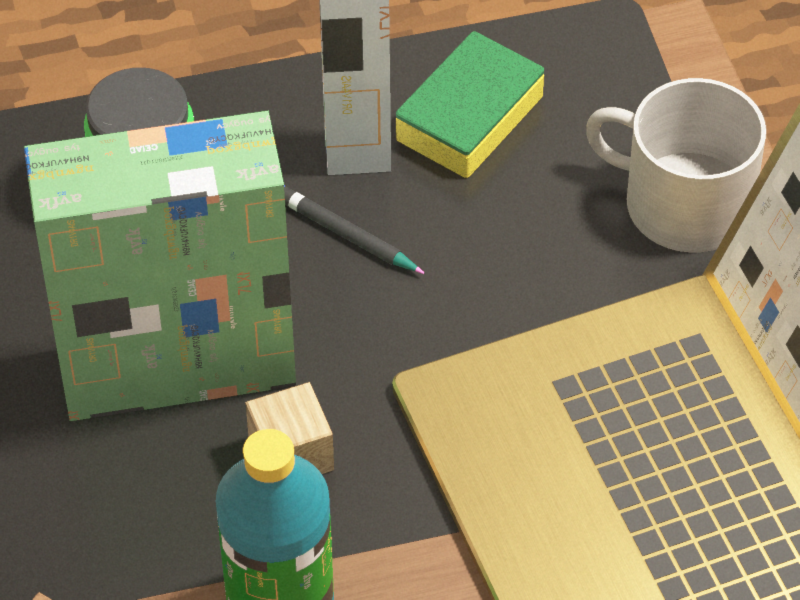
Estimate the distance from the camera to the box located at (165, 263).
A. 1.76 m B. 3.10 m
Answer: A. 1.76 m
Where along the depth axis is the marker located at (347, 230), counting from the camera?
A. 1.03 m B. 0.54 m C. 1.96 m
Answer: C. 1.96 m
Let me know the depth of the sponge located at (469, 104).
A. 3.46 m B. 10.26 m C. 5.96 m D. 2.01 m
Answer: D. 2.01 m
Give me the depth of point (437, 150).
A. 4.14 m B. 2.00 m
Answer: B. 2.00 m
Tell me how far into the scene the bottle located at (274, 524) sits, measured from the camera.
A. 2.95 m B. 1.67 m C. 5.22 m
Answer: B. 1.67 m
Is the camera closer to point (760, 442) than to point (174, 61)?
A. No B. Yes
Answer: B. Yes
